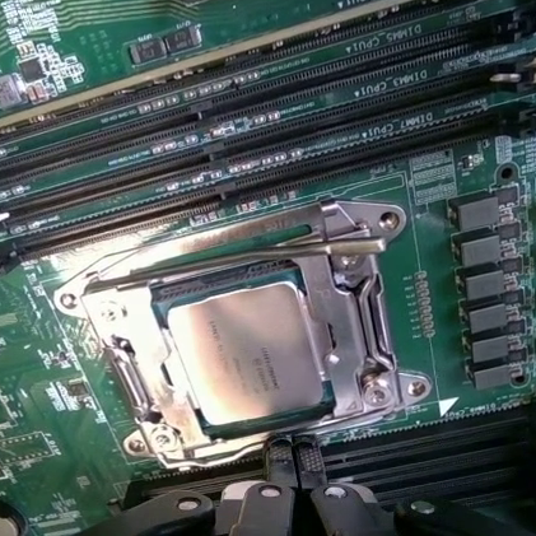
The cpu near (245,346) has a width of 3.9 cm.
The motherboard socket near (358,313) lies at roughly 14.3 cm from the camera.
